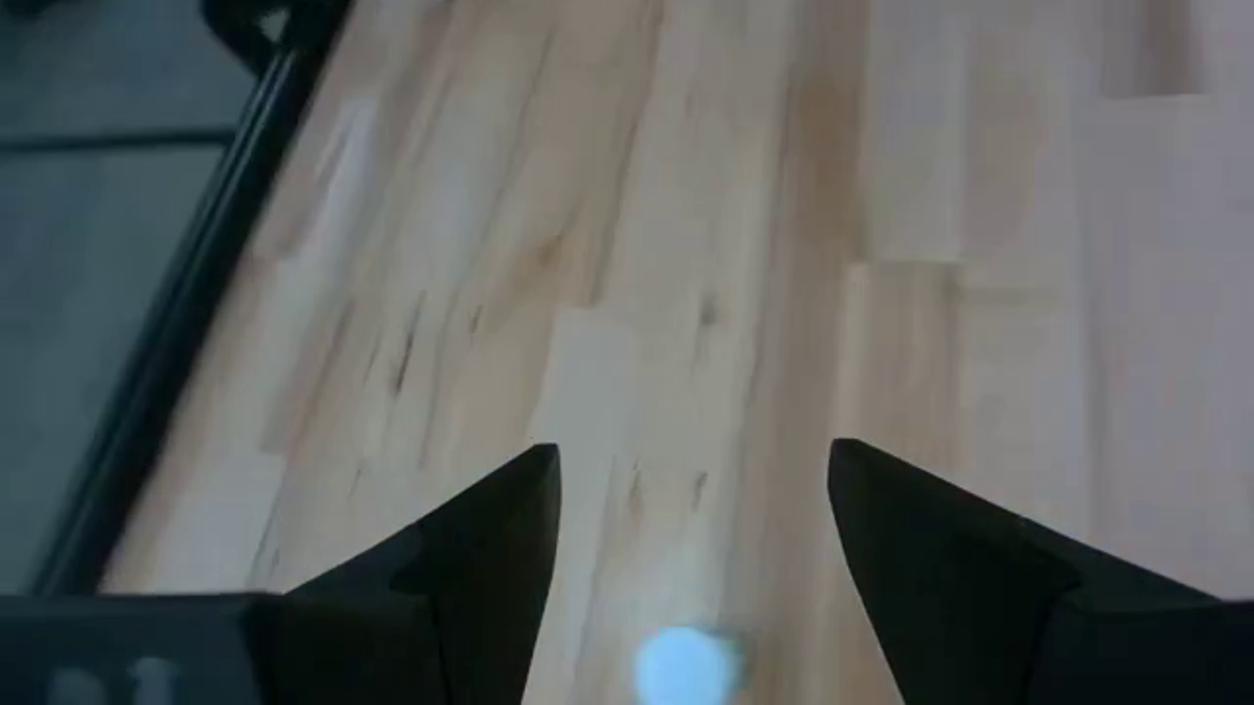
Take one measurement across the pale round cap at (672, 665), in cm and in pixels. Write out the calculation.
Physical span ≈ 3.0 cm
Edge pixels: (635, 665), (739, 665)
Span in pixels = 739 - 635 = 104 px
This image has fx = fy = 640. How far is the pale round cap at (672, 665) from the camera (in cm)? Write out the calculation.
Depth = focal length * physical span / span in pixels = 640 * 3.0 / 104 = 18.5 cm
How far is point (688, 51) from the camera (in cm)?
34.3
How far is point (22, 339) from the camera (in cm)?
171.4
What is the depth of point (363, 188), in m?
0.384
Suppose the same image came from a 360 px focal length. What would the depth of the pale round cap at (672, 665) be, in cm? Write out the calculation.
Depth = focal length * physical span / span in pixels = 360 * 3.0 / 104 = 10.4 cm
